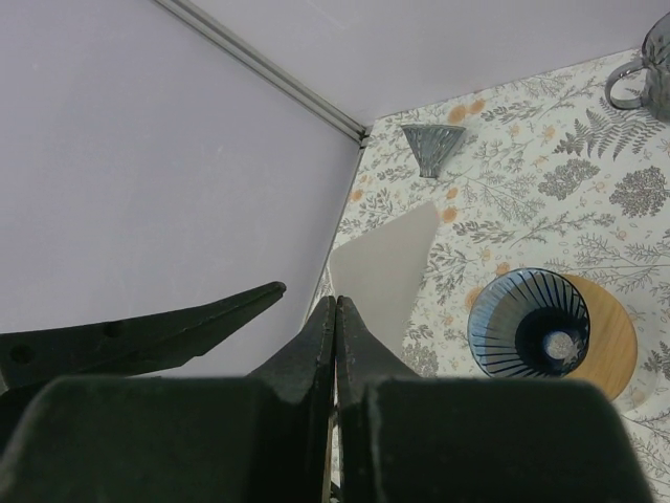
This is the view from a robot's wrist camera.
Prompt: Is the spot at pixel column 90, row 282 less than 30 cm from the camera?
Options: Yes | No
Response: No

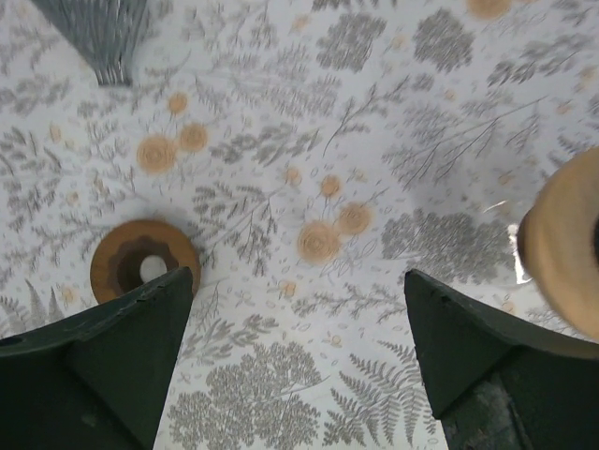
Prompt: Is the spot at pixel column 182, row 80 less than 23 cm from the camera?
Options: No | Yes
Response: No

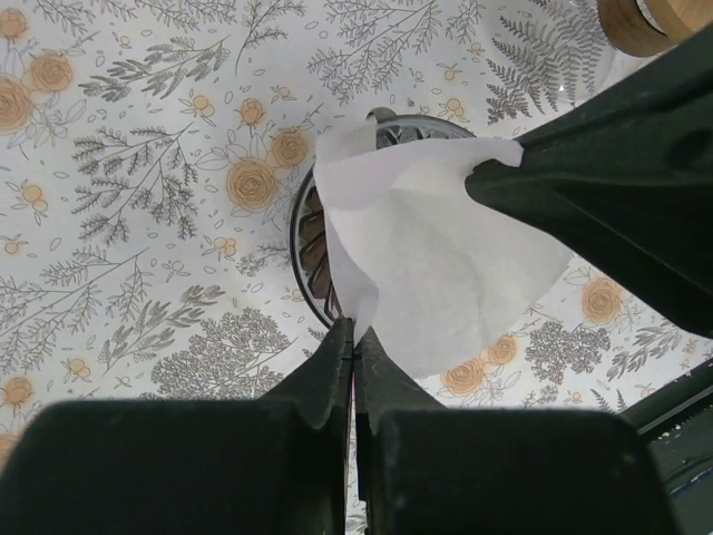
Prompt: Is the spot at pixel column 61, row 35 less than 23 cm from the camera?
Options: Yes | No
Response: No

